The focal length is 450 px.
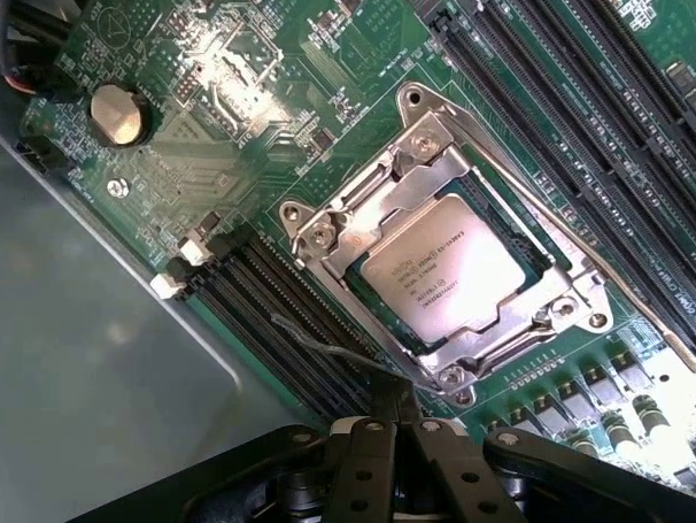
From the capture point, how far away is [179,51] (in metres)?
0.148

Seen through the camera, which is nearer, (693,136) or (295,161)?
(693,136)

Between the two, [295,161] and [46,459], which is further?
[295,161]

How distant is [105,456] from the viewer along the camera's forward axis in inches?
5.09

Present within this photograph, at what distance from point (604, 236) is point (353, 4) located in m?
0.101

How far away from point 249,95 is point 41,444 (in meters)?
0.118

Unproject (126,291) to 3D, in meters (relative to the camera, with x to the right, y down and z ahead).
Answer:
(-0.083, 0.011, 0.171)

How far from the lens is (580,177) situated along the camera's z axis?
0.431 feet

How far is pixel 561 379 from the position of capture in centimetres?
15.9

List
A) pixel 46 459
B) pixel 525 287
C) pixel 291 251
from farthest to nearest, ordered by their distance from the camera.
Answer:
1. pixel 291 251
2. pixel 525 287
3. pixel 46 459

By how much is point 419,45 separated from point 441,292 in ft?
0.249

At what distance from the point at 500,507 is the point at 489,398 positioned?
0.100 m

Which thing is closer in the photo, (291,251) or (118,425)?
(118,425)

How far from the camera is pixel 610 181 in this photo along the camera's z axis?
0.127 meters

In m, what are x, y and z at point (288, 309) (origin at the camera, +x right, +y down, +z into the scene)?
(-0.022, 0.018, 0.170)

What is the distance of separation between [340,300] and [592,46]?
109 mm

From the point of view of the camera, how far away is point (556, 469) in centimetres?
8.8

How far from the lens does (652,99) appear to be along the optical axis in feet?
0.393

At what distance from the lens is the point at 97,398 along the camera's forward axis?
138 mm

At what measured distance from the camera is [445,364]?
159 millimetres

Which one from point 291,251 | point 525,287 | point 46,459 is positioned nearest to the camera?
point 46,459

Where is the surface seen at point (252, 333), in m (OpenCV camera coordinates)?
(-0.038, 0.028, 0.177)

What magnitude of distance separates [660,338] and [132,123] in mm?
191
